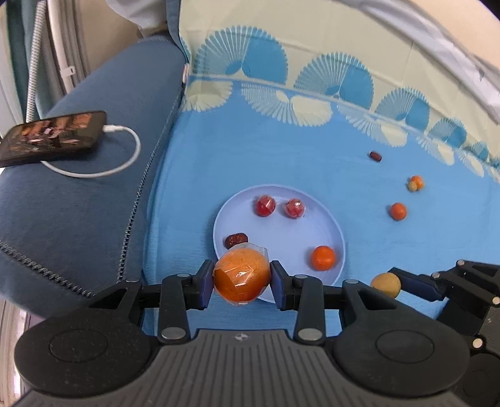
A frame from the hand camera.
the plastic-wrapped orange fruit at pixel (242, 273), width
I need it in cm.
3.2
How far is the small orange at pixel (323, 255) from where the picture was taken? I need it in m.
0.318
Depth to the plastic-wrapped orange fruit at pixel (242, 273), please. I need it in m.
0.127
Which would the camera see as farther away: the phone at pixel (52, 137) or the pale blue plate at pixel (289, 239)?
pale blue plate
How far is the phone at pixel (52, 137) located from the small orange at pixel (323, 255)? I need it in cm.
38.9
